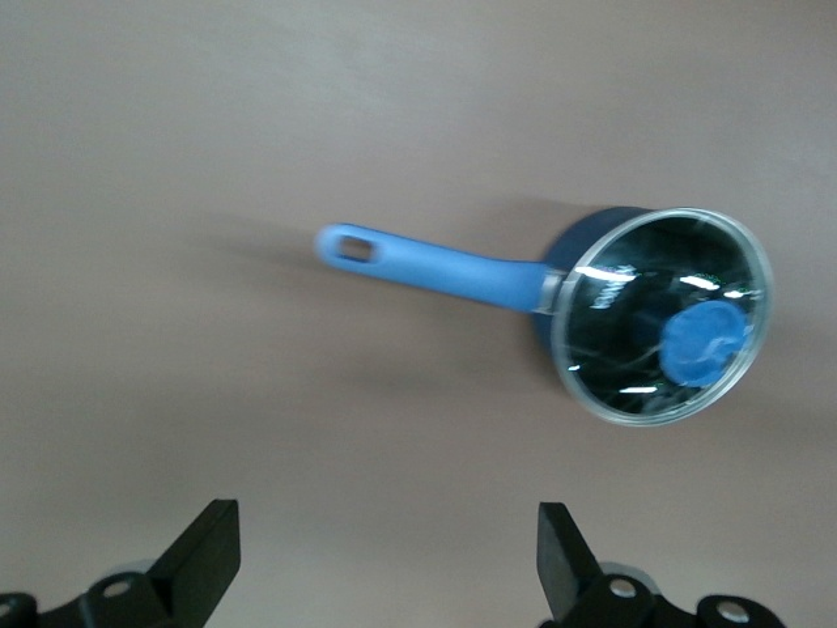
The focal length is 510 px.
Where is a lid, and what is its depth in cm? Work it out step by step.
Pixel: (663, 306)
Endpoints: (579, 399), (746, 231)
Size in pixels = √((746 − 579)² + (399 − 231)²) = 237 px
Actual size ≈ 17.2 cm
Depth = focal length × actual size / size in pixels = 510 × 17.2 / 237 = 37.0 cm
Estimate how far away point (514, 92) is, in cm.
40.0
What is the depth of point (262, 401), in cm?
45.0
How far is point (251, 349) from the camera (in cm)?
43.5
